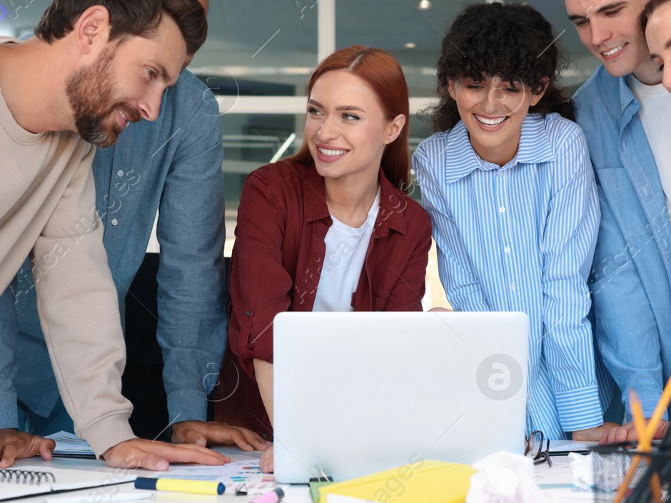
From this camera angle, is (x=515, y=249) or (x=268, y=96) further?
(x=268, y=96)

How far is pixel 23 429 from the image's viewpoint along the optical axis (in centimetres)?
236

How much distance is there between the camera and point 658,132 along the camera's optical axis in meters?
2.40

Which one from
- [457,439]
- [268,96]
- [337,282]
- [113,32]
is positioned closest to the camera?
[457,439]

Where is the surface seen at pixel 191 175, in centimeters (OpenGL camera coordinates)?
(-37, 20, -227)

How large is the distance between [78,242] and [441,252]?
3.30 ft

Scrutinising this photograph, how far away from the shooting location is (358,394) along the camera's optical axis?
4.30 ft

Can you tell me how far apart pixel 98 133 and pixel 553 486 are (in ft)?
3.72

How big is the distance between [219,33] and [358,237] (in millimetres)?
4882

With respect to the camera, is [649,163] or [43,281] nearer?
[43,281]

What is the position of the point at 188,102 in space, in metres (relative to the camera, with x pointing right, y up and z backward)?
(-0.39, 0.40, -2.32)

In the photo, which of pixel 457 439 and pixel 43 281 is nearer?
pixel 457 439

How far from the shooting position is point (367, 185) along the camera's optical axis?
235 cm

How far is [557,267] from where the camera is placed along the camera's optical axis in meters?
2.25

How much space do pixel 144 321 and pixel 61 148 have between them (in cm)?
84

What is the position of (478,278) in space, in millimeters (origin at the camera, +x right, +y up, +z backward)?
(384, -72, -2317)

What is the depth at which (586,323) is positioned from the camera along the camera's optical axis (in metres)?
2.20

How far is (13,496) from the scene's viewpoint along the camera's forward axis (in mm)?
1256

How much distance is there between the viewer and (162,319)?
221 cm

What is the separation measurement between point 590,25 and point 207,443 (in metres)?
1.51

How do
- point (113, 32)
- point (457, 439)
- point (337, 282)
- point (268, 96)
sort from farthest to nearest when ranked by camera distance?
point (268, 96) → point (337, 282) → point (113, 32) → point (457, 439)

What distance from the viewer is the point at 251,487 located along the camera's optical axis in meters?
1.35

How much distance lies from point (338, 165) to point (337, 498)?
4.08 ft
